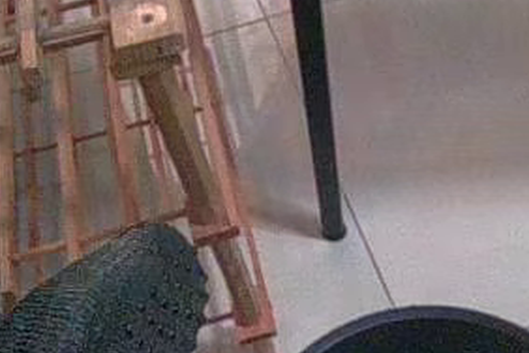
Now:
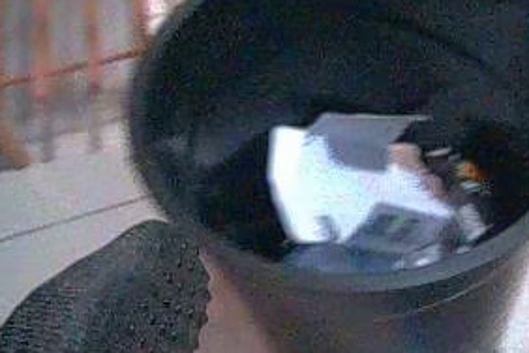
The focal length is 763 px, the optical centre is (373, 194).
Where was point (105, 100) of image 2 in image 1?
hidden
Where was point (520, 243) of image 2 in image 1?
out of view
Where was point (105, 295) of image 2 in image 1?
on the gripper
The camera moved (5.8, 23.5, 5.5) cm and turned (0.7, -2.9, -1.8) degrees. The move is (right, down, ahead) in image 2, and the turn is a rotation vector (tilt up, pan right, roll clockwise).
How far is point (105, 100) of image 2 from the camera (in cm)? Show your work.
In image 1: hidden, so can't triangulate
Estimated depth ≈ 66.8 cm
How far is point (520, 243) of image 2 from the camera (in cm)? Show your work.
In image 1: out of view, so can't triangulate
Estimated depth ≈ 32.9 cm
